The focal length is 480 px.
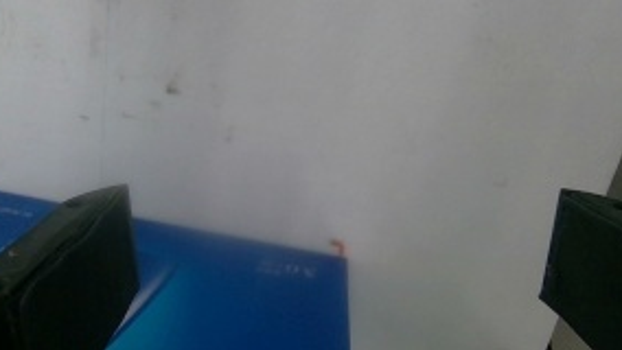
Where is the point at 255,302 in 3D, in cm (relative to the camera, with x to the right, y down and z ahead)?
(-2.8, 6.3, 23.2)

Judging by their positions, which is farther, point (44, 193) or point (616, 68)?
point (44, 193)

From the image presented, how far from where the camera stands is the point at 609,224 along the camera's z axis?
79 millimetres

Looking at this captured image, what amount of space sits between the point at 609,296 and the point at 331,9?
209 millimetres

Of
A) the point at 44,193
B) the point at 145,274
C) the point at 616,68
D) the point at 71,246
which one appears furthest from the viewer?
the point at 44,193

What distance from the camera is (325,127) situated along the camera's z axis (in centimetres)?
27.4

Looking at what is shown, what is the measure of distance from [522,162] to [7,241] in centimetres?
28.3

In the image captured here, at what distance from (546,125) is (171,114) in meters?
0.21

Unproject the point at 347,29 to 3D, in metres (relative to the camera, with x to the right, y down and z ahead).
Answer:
(0.019, -0.079, 0.258)

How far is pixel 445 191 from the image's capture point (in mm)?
282

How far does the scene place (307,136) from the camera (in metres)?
0.28

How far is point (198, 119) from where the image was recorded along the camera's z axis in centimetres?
27.5

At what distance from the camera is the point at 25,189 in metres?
0.29

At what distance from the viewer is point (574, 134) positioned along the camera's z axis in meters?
0.27

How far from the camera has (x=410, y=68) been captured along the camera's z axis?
10.33 inches

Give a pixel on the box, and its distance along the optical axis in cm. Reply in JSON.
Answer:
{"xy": [200, 340], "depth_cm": 20.1}

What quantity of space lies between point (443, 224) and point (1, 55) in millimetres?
279

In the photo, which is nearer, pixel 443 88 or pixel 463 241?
pixel 443 88
